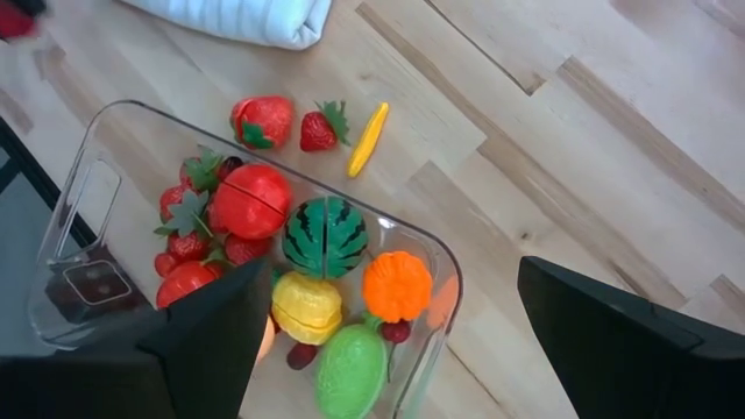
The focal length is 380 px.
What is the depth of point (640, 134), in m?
0.277
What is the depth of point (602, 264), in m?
0.280
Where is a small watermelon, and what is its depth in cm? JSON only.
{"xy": [324, 239], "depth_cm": 25.5}
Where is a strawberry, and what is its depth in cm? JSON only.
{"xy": [324, 128], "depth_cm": 29.6}
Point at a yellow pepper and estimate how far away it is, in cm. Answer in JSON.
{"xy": [368, 140], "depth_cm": 30.6}
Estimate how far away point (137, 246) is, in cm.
35.2
